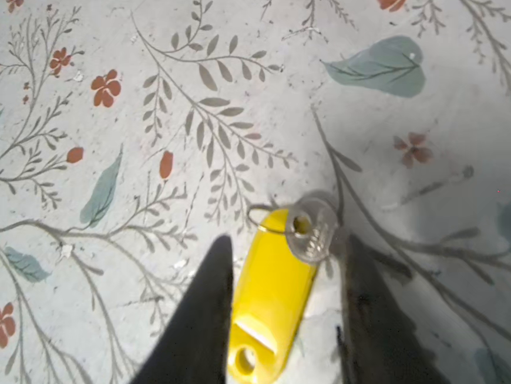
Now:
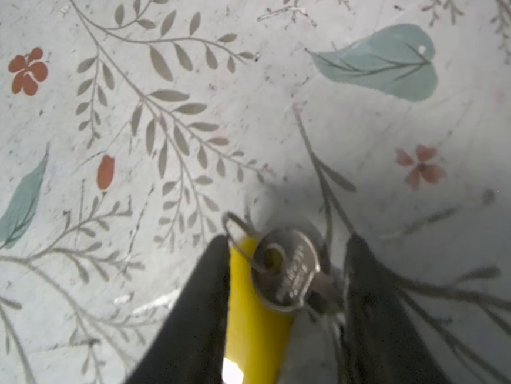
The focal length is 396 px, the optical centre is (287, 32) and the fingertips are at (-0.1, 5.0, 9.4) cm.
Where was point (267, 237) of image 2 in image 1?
[294, 207]
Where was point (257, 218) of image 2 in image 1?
[284, 196]
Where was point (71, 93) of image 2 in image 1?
[139, 104]
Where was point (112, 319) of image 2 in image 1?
[173, 280]
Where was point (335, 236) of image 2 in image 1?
[345, 208]
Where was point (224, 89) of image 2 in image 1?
[257, 94]
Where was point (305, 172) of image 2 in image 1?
[321, 157]
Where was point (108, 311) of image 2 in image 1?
[169, 274]
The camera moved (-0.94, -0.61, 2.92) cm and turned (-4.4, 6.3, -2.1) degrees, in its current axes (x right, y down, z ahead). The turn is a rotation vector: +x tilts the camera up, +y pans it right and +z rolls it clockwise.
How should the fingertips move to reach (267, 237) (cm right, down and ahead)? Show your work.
Match in image 1: (294, 207)
Lens distortion: small
Corrected for the turn = (294, 207) rotated by (4.4, -6.3, 2.1) degrees = (245, 172)
Disparity in y = 172 − 237 = -65 px
Pixels from centre = 172 − 32 = 140 px
Depth = (focal length × move down − pixels from centre × move ahead) / disparity = (396 × (-0.61) − 140 × 2.92) / (-65) = (-241.56 − 408.8) / (-65) = -650.36 / (-65) = 10.0 cm
Right of the camera ≈ -0.5 cm
Down from the camera ≈ 4.8 cm
From the fingertips = (right, down, depth) − fingertips = (-0.5, 4.8, 10.0) − (-0.1, 5.0, 9.4) = (-0.4, -0.2, 0.6) cm
Between the fingers? maybe
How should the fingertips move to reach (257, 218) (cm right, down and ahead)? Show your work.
Match in image 1: (284, 196)
Lens distortion: small
Corrected for the turn = (284, 196) rotated by (4.4, -6.3, 2.1) degrees = (236, 161)
Disparity in y = 161 − 218 = -57 px
Pixels from centre = 161 − 32 = 129 px
Depth = (focal length × move down − pixels from centre × move ahead) / disparity = (396 × (-0.61) − 129 × 2.92) / (-57) = (-241.56 − 376.68) / (-57) = -618.24 / (-57) = 10.8 cm
Right of the camera ≈ -0.8 cm
Down from the camera ≈ 4.8 cm
From the fingertips = (right, down, depth) − fingertips = (-0.8, 4.8, 10.8) − (-0.1, 5.0, 9.4) = (-0.7, -0.2, 1.4) cm
Between the fingers? maybe
